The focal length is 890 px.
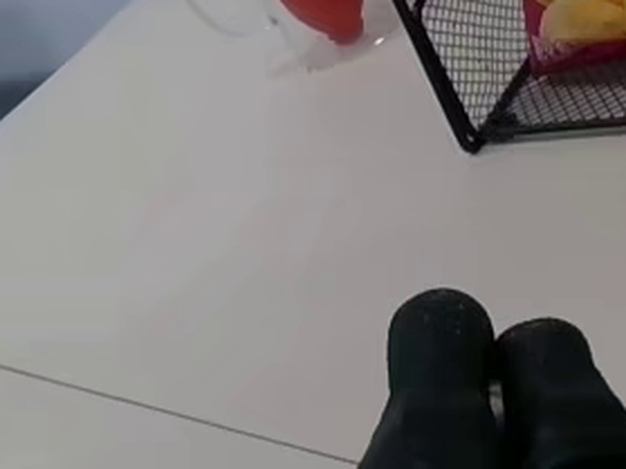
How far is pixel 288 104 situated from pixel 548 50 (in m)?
0.18

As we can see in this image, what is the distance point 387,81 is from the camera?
0.45 metres

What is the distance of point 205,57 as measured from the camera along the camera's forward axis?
0.61 m

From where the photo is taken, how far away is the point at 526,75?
0.38m

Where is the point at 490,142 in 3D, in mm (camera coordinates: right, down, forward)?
(72, -37, 360)

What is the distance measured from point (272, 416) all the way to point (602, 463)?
23.4cm

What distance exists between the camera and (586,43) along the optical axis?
1.067ft

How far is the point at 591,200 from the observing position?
300mm

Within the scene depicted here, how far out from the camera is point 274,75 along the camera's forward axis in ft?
1.73

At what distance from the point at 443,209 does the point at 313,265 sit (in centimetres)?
5.6

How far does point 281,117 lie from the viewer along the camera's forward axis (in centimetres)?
47.8

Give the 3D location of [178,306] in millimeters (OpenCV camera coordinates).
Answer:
(-56, 31, 381)

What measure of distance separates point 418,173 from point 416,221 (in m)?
0.03

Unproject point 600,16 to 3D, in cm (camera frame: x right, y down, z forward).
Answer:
(10.0, -7.5, 30.6)

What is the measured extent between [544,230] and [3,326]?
27.6cm

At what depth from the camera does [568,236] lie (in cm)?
29.3

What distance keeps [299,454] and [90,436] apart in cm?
10.0

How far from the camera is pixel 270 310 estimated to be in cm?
34.5
